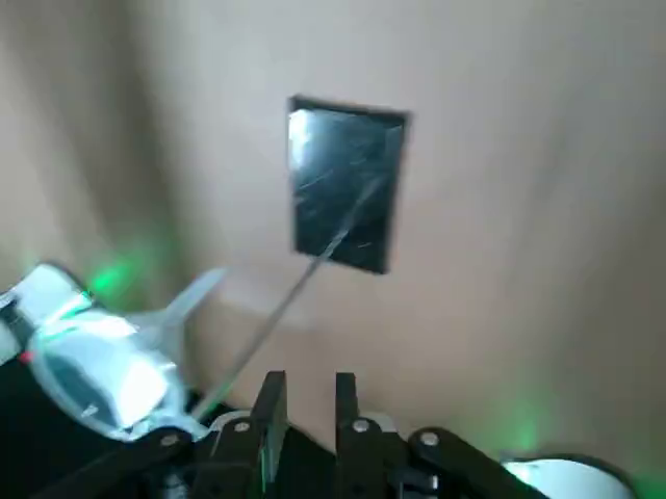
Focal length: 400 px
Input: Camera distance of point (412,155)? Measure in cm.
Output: 42.8
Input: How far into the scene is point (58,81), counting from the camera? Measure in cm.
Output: 56.7
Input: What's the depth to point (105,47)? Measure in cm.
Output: 50.5
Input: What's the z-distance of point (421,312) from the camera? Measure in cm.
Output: 53.8
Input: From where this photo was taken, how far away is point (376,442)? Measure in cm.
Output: 10.1
